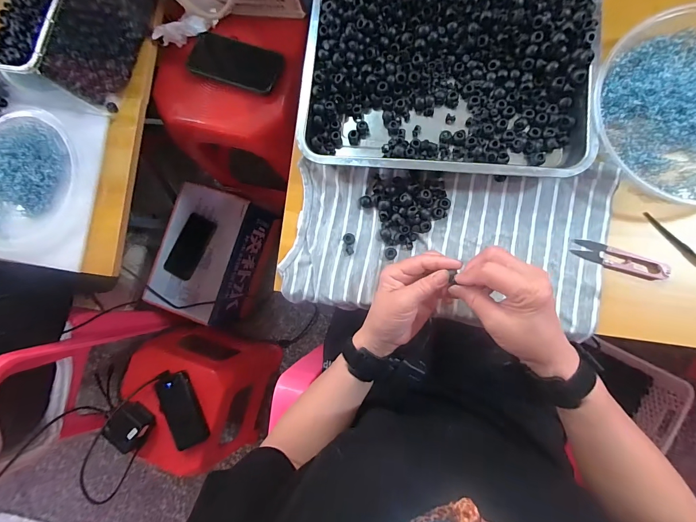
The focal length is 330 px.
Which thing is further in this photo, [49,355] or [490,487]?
[49,355]

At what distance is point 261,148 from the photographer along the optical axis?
620 millimetres

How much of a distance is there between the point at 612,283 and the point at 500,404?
210mm

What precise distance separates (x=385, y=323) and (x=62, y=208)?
0.559 metres

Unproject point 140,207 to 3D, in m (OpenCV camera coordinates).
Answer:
(-0.642, -0.164, 1.021)

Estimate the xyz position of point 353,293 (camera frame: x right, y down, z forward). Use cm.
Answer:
(0.7, 4.3, 43.4)

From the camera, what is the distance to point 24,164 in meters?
0.529

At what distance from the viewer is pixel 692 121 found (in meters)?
0.378

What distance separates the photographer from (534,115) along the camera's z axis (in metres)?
0.406

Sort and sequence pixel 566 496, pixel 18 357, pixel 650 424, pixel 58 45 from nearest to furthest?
1. pixel 566 496
2. pixel 58 45
3. pixel 18 357
4. pixel 650 424

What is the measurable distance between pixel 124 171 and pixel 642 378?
1235 millimetres

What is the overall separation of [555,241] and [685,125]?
189mm

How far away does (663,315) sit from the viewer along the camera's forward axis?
40.5cm

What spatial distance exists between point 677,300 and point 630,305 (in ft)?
0.149

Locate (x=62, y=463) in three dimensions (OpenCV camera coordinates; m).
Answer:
(-0.891, 0.632, 1.030)

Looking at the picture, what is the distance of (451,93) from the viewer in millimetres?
426

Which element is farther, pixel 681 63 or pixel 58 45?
pixel 58 45

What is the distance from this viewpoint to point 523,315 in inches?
11.74

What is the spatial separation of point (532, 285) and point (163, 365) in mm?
789

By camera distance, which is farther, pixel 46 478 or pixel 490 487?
pixel 46 478

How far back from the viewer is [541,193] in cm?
40.9

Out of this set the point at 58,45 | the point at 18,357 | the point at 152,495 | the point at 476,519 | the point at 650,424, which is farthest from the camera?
the point at 152,495

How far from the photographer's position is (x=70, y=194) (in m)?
0.541
